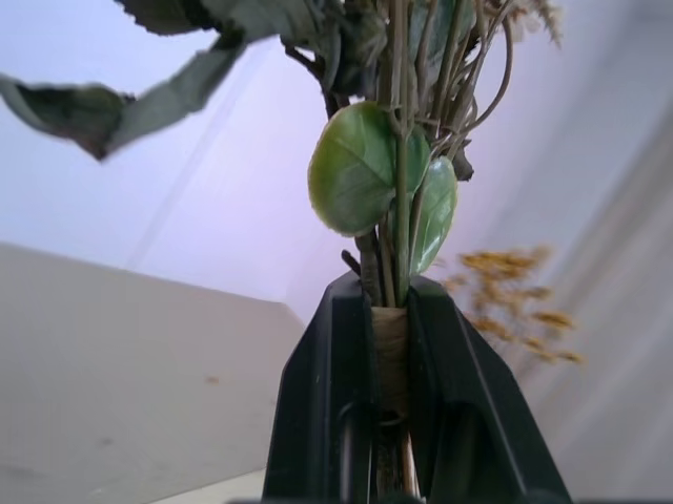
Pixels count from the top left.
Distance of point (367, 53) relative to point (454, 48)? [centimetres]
2.0 centimetres
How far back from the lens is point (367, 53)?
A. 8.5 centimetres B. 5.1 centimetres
A
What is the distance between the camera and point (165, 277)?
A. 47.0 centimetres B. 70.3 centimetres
B
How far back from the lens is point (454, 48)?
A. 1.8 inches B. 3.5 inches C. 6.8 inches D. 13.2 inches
B
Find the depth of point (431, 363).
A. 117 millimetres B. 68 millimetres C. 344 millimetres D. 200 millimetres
B
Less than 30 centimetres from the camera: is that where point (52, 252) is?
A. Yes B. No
B
